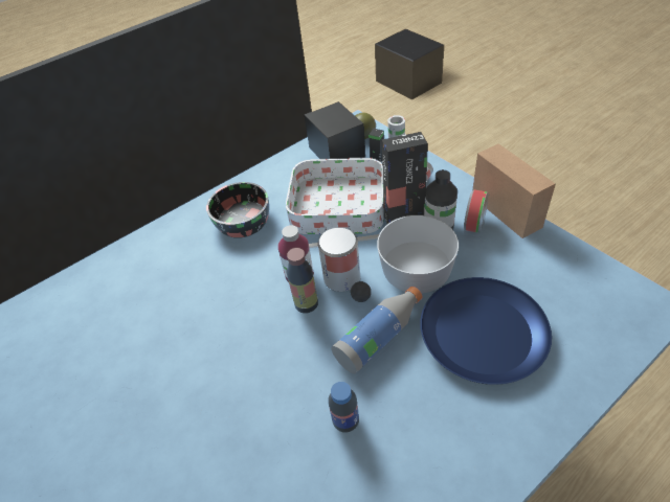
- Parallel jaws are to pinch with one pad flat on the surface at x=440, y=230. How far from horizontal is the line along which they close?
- 7°
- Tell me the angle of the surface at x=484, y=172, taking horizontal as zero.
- 90°
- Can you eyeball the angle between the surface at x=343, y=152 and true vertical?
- 0°
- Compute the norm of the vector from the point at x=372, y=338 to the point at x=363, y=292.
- 0.116 meters
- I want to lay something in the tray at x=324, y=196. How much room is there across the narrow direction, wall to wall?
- 0.179 meters
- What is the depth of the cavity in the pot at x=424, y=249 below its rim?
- 0.067 meters
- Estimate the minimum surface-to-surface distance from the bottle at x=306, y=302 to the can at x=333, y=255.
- 0.030 meters
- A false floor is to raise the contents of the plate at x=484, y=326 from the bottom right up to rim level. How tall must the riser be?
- 0.019 meters
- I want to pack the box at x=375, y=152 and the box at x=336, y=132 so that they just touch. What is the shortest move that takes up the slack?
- 0.017 meters
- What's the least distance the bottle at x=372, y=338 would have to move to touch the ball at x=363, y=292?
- 0.034 meters
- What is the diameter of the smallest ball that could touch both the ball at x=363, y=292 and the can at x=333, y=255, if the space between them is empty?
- 0.007 meters
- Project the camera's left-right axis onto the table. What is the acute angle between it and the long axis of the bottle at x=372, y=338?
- 45°
